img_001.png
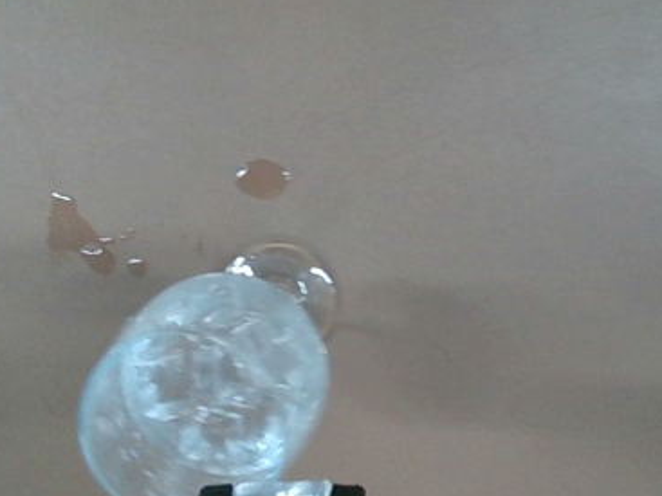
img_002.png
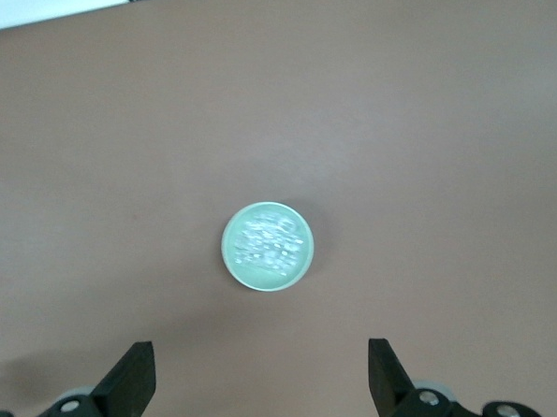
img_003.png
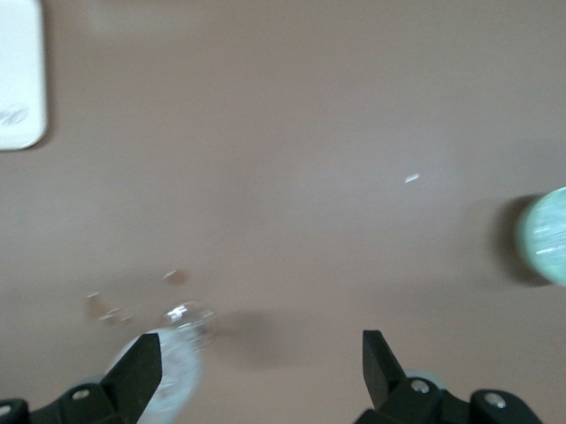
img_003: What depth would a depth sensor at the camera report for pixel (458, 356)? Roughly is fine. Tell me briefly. Somewhere near 49 centimetres.
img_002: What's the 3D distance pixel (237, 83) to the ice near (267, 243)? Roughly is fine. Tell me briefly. Straight line: 26 centimetres.
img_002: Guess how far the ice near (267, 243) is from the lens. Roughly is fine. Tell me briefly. Close to 57 centimetres.
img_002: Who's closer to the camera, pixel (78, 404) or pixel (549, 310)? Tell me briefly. Pretty sure it's pixel (78, 404).
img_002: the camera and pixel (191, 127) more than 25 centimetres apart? yep
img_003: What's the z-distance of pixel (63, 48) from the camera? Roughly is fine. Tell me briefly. About 47 centimetres.
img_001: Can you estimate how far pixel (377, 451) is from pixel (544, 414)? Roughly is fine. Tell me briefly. Approximately 10 centimetres.
